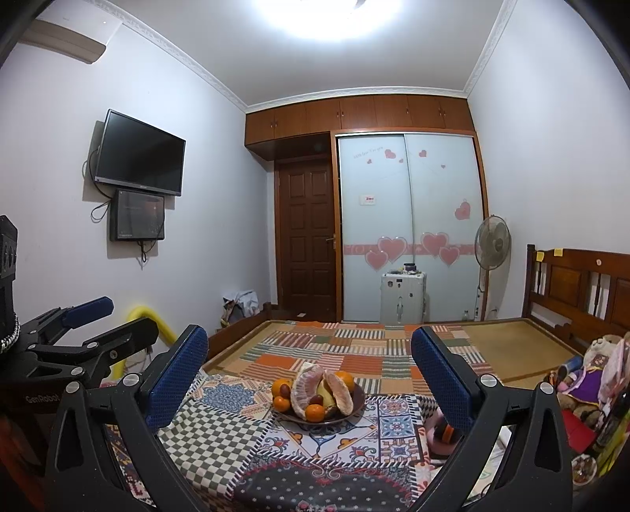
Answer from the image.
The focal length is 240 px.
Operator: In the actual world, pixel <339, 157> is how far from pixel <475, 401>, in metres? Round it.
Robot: ~2.54m
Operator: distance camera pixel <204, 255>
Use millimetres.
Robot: Maybe 1951mm.
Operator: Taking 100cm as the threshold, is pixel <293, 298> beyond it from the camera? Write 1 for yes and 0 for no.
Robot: 1
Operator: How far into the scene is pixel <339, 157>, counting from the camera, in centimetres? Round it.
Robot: Its depth is about 232cm.
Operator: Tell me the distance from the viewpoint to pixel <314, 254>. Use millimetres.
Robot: Somewhere near 3060mm.
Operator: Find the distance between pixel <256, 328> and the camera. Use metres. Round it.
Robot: It's 1.50m away.
